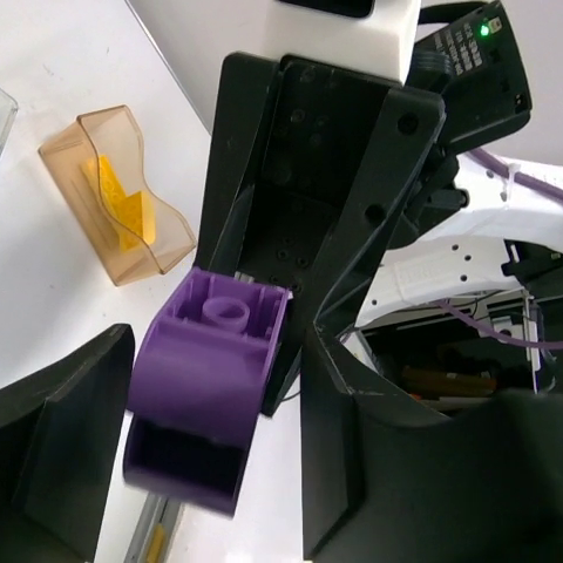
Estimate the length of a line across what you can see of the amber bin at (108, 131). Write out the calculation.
Real span ≈ 15.6 cm
Edge pixels: (77, 118), (164, 272)
Span in the image = √((164 − 77)² + (272 − 118)²) = 177 px
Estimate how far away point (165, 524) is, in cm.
44.2
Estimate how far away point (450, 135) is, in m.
0.237
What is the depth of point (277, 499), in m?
0.617
